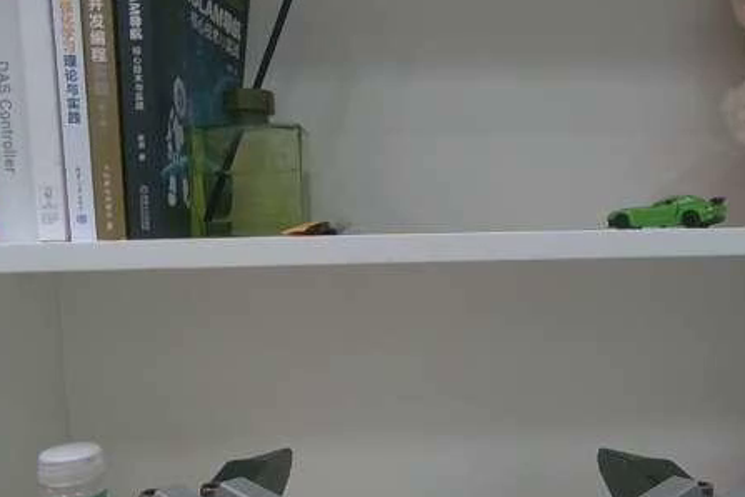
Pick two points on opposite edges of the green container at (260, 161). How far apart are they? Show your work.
True size ≈ 8.7 cm
Edge pixels: (190, 163), (302, 161)
Size in pixels = √((302 − 190)² + (163 − 161)²) = 112 px
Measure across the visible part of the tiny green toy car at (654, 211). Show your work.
True size ≈ 7.8 cm
Edge pixels: (612, 211), (725, 211)
Size in pixels = 725 − 612 = 113 px
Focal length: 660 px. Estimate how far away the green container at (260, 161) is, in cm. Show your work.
Depth = focal length × true size / size in pixels = 660 × 8.7 / 112 = 51.3 cm
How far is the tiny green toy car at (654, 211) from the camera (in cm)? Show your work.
Depth = focal length × true size / size in pixels = 660 × 7.8 / 113 = 45.6 cm
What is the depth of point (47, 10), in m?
0.436
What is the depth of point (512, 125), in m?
0.651
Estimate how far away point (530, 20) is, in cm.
64.1
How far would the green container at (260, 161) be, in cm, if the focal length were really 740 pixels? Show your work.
Depth = focal length × true size / size in pixels = 740 × 8.7 / 112 = 57.5 cm
